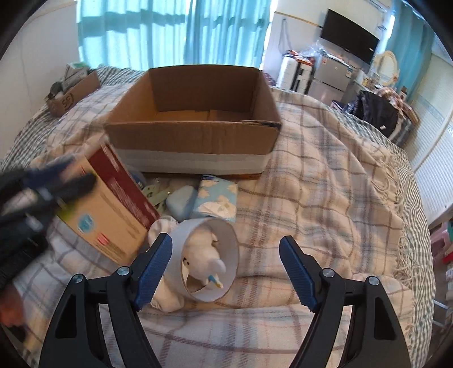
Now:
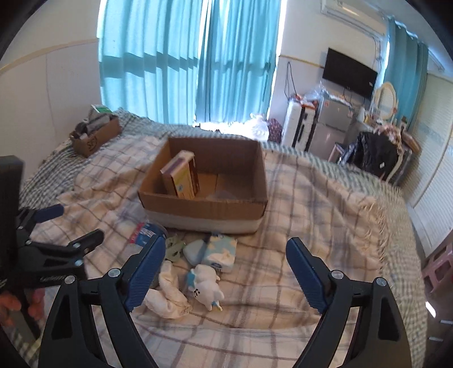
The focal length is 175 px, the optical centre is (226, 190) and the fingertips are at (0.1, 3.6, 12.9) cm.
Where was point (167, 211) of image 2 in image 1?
[143, 147]
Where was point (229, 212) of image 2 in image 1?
[227, 142]
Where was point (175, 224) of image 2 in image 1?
[155, 166]
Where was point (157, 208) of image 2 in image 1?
[130, 143]
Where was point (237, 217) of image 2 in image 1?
[239, 150]
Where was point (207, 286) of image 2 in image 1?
[201, 254]
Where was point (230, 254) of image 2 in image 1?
[229, 203]
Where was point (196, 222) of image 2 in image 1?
[183, 159]
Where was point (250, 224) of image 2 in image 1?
[256, 161]
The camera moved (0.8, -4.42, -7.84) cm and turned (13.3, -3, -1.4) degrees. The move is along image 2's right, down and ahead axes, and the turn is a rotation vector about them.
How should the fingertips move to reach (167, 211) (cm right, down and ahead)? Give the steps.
Match in image 1: (143, 147)
Lens distortion: too large to triangulate
Depth ≈ 28.3 cm
Right of the camera ≈ -10.0 cm
Down from the camera ≈ 3.6 cm
From the fingertips = (right, down, depth) - fingertips = (-10.0, 3.6, 28.3) - (0.1, 3.6, 12.9) = (-10.1, 0.0, 15.4) cm
Is that point where the fingertips would close? no
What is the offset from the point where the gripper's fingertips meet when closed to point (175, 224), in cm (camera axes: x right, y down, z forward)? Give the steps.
Match in image 1: (155, 166)
Lens distortion: too large to triangulate
Depth ≈ 30.9 cm
Right of the camera ≈ -9.4 cm
Down from the camera ≈ 6.3 cm
From the fingertips = (right, down, depth) - fingertips = (-9.4, 6.3, 30.9) - (0.1, 3.6, 12.9) = (-9.5, 2.7, 18.0) cm
Is that point where the fingertips would close? no
